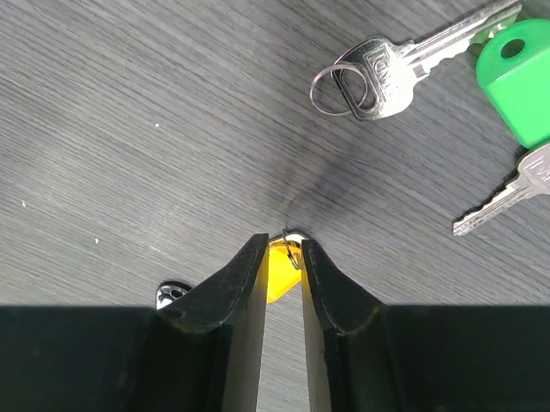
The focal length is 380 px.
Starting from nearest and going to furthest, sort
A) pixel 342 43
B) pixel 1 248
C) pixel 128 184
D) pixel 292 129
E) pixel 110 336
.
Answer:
pixel 110 336
pixel 342 43
pixel 292 129
pixel 128 184
pixel 1 248

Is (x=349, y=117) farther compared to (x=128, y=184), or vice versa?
(x=128, y=184)

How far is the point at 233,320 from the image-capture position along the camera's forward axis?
0.07 m

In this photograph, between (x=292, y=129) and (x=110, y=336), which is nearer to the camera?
(x=110, y=336)

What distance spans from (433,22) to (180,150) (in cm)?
9.4

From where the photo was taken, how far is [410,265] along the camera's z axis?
0.17m

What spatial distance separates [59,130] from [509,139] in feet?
0.53

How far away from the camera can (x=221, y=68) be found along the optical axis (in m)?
0.12

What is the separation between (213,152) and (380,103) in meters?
0.06

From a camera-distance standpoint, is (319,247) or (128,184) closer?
(319,247)

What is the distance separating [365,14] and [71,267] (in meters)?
0.19

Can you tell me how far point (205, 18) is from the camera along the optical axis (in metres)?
0.11

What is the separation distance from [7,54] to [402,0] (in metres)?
0.13

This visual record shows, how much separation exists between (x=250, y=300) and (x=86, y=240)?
127 mm

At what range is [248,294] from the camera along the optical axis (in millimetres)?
89

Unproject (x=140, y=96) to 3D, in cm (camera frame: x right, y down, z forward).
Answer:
(-4.6, -3.8, 13.1)

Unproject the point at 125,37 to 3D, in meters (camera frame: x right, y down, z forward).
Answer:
(-0.046, -0.052, 0.119)

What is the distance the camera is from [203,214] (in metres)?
0.16

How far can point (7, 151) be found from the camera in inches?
6.19

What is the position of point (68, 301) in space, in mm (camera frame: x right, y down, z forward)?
(-119, 55, 226)

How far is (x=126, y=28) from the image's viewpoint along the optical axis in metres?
0.12

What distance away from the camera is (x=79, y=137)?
14.7 cm

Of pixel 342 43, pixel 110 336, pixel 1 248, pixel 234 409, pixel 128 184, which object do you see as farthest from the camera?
pixel 1 248
